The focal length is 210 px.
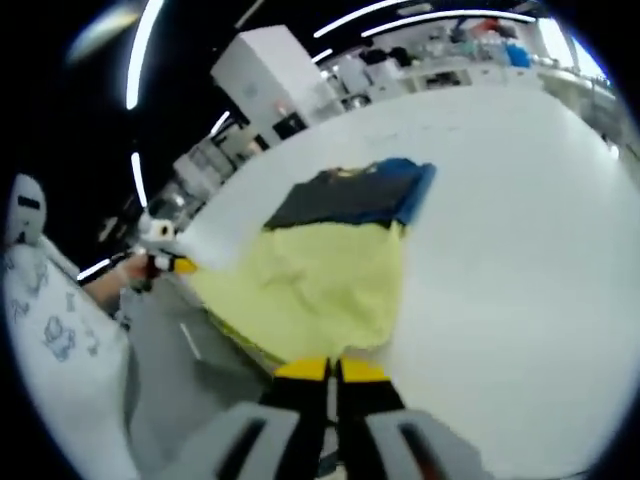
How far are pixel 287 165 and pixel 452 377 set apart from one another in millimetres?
859

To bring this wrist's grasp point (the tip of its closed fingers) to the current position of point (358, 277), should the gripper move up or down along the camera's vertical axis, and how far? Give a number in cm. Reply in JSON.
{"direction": "up", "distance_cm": 3.5}

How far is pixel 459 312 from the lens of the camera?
0.160m

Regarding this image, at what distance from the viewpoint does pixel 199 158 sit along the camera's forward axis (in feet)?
15.018

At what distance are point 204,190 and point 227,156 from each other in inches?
48.52

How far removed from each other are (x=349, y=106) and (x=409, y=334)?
3844mm

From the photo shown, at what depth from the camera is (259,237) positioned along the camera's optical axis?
17.42 inches

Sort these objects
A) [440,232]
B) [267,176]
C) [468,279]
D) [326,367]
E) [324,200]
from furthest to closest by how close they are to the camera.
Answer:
[267,176] → [324,200] → [440,232] → [468,279] → [326,367]

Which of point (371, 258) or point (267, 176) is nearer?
point (371, 258)

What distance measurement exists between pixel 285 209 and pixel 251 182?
2.095ft

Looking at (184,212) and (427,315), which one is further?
(184,212)

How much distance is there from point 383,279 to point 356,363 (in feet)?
0.417

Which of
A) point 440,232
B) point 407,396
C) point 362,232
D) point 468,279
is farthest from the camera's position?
point 362,232

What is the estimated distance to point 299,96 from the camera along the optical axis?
2.231 meters

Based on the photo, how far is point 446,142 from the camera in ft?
1.103

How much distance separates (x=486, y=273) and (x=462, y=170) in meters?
0.194

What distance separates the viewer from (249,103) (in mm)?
2361

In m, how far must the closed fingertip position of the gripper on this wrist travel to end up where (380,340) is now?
0.059

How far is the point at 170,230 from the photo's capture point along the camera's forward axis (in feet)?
1.249

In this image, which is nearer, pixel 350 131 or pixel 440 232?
pixel 440 232

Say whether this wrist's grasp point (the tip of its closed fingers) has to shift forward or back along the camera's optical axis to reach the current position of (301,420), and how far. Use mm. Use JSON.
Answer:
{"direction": "back", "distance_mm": 71}

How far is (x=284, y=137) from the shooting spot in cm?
252.3

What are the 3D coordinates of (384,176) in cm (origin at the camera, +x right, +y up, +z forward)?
(9.8, 14.5, 34.4)

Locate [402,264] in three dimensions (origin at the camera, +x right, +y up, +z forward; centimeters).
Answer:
(8.2, -0.7, 22.6)

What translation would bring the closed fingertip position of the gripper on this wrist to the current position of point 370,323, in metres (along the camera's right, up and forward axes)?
(0.026, -0.005, 0.055)

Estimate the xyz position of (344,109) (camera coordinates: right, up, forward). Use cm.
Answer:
(24.7, 244.6, 280.4)

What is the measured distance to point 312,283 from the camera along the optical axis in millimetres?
242
